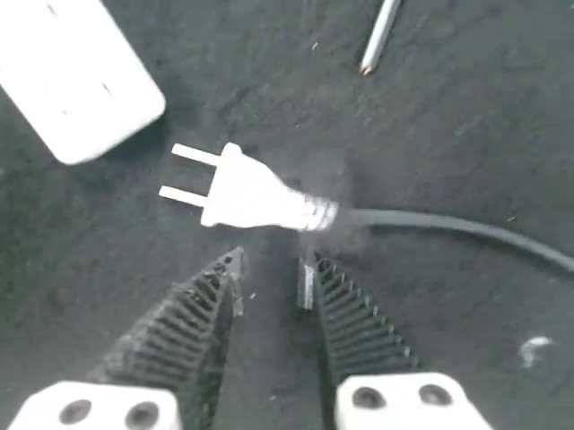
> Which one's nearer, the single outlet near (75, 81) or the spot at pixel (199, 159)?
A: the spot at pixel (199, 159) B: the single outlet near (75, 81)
B
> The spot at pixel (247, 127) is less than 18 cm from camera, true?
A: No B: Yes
B
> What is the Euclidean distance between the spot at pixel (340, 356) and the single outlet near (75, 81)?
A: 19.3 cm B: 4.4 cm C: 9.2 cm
C
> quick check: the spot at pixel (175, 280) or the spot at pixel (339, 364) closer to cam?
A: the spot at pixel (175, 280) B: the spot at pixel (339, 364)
B
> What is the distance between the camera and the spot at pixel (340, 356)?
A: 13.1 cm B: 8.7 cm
B
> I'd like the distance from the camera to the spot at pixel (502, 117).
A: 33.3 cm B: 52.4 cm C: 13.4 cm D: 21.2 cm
C
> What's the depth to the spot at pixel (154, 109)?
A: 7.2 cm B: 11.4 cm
B
